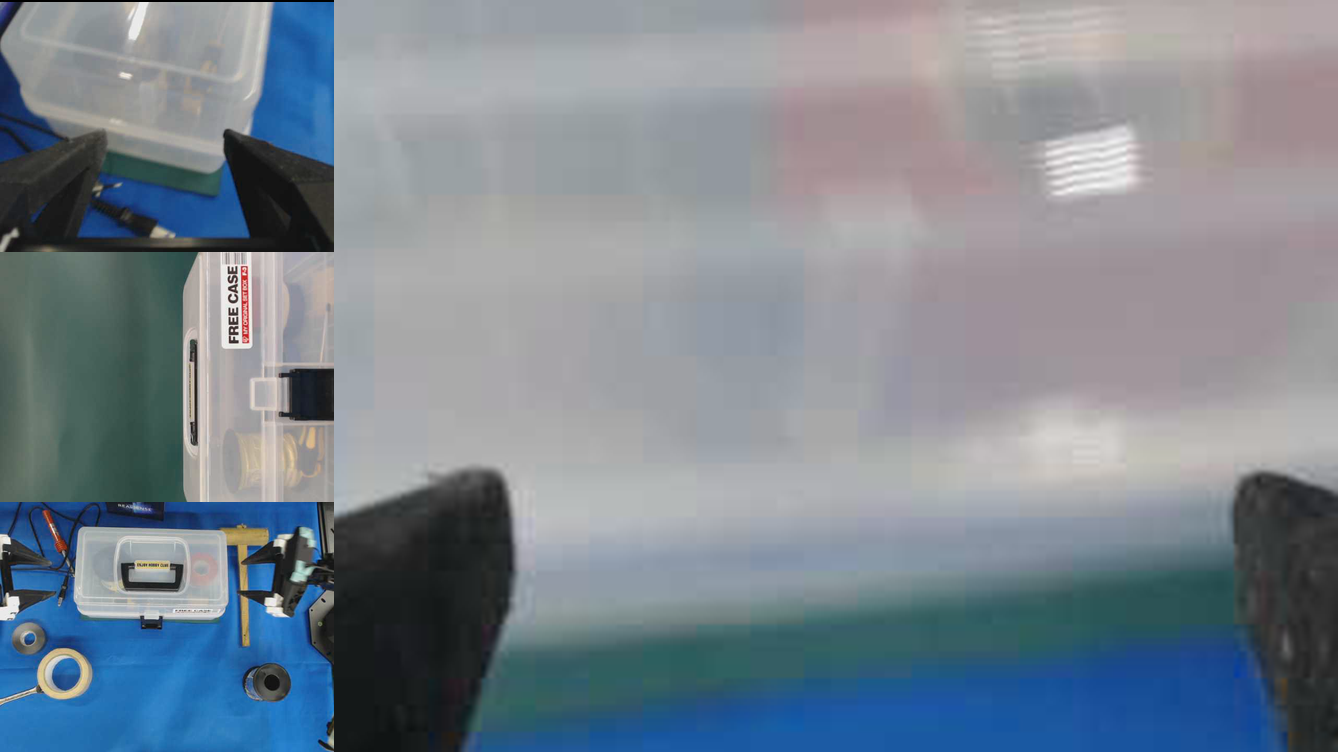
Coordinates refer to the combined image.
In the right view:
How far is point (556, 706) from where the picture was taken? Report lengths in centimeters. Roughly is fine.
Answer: Depth: 30 cm.
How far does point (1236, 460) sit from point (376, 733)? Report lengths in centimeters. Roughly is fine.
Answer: The distance is about 13 cm.
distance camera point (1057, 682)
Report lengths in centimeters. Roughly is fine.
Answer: Roughly 30 cm.
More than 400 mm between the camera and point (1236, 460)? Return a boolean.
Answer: false
